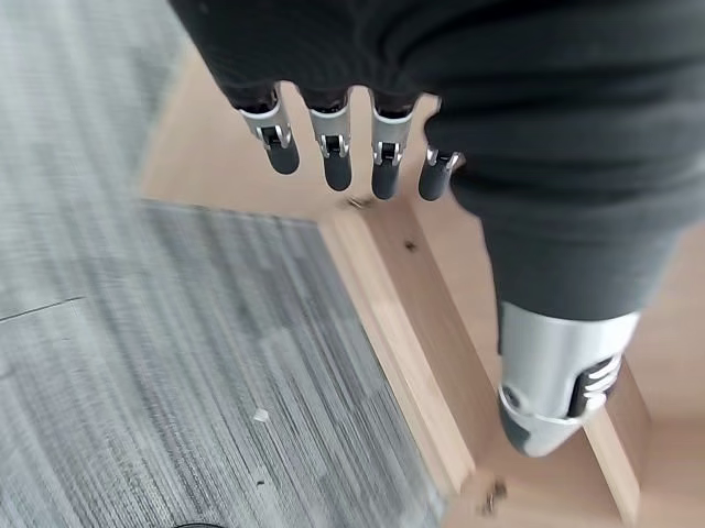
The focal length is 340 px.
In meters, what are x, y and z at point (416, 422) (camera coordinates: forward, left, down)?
(0.886, -0.142, 0.360)

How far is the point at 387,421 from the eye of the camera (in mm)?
889

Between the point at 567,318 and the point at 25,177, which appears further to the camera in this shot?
the point at 25,177

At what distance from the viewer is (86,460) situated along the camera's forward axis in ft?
1.649

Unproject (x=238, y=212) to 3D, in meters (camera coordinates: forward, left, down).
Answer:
(0.768, 0.271, -0.154)

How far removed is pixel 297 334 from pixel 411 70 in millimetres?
759

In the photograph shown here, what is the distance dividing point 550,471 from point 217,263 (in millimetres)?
905

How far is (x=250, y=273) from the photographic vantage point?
75.1cm

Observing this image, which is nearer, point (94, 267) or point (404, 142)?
point (404, 142)

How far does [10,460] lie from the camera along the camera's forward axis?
0.449 metres

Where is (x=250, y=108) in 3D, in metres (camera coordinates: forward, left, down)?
(0.121, 0.038, -0.060)

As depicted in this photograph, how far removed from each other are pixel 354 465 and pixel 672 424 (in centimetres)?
75.5

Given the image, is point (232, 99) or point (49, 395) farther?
point (49, 395)

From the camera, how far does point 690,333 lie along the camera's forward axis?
75.2 centimetres

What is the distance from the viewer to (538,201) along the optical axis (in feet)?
0.175

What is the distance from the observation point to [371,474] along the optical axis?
2.680ft

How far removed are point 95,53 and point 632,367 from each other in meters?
1.344

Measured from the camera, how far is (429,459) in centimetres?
89.4

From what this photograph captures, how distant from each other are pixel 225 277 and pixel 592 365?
72.0cm

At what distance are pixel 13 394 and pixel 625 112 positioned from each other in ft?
2.251

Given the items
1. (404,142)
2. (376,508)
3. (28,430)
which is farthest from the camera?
(376,508)

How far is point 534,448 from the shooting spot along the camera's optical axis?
0.088m

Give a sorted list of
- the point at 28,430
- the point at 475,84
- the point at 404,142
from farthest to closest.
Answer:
the point at 28,430 → the point at 404,142 → the point at 475,84
